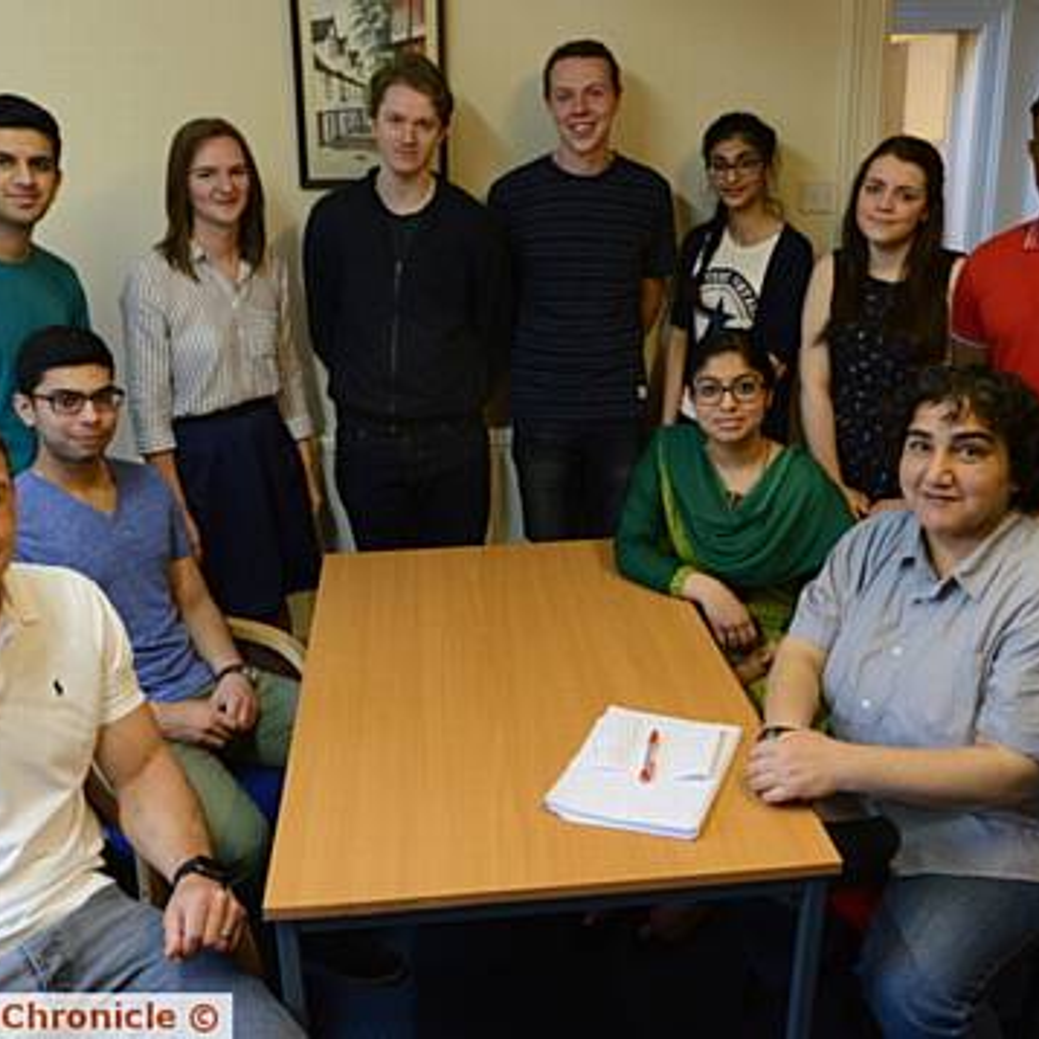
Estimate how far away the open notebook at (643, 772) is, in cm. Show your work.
Endpoints: (544, 805), (741, 730)
Physical span ≈ 29.1 cm
Span in pixels = √((741 − 544)² + (805 − 730)²) = 211 px
Focal length ≈ 1180 px
Depth = focal length × physical span / span in pixels = 1180 × 29.1 / 211 = 162.7 cm
